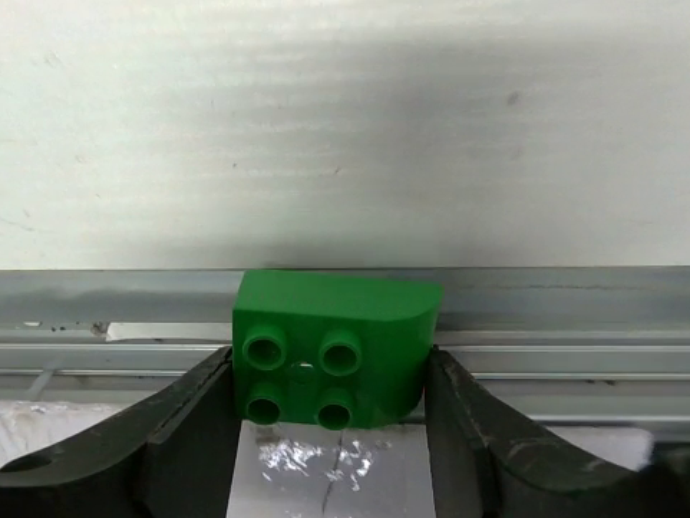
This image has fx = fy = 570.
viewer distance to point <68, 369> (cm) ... 18
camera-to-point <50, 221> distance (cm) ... 14
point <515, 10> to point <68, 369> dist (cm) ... 16
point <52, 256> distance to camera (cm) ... 15
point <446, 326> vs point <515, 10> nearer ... point <515, 10>
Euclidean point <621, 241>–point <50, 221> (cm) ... 14
